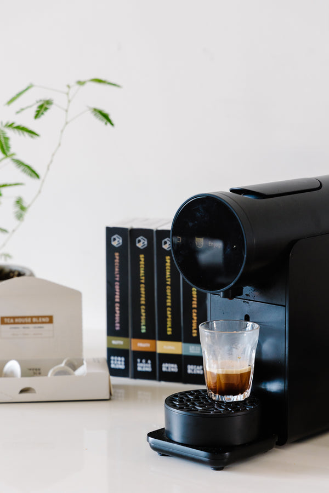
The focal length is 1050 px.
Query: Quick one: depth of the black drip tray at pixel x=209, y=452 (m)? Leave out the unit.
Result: 1.048
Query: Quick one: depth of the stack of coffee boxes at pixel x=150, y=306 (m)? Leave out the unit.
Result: 1.390
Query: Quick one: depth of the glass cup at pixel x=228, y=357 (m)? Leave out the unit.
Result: 1.075
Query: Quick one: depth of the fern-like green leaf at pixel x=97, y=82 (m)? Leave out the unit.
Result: 1.478
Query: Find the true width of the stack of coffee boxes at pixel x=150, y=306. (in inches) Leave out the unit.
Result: 5.2
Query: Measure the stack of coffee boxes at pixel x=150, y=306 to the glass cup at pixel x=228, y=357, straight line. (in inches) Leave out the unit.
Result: 12.9
